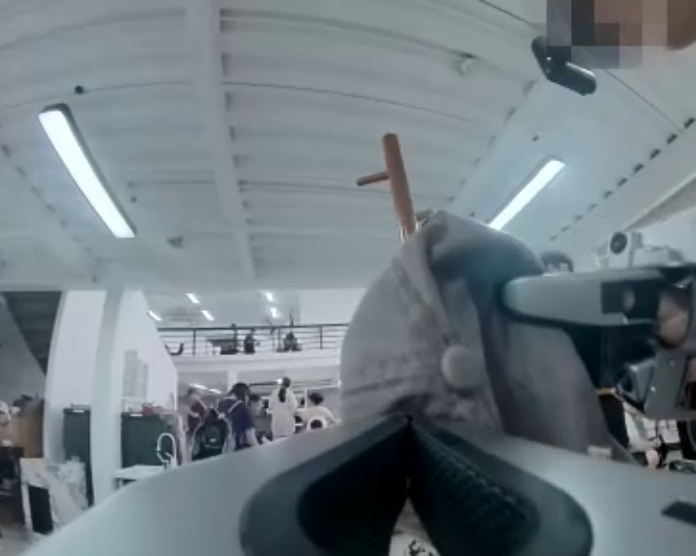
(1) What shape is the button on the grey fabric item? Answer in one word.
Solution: Round
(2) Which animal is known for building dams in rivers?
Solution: The beaver
(3) Give me the range from the camera to the spot at (x=568, y=131).
Solution: about 1.72 m
(4) In terms of depth, which comes first from the camera: the spot at (x=401, y=183) or the spot at (x=165, y=223)?
Solution: the spot at (x=401, y=183)
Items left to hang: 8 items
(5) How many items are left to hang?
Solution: 8 items
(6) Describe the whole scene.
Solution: A grey cap-like fabric item is right in front of a gripper's jaws, with a brown wooden stick rising behind it and another mechanical arm on the right. The setting is a large indoor space with a white ceiling and long bright lights. Several people are gathered in the background, below an upper level with a railing.
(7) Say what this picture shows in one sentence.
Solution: A gripper's view of a grey fabric item that looks like a cap, inside a big white hall with people in the background.
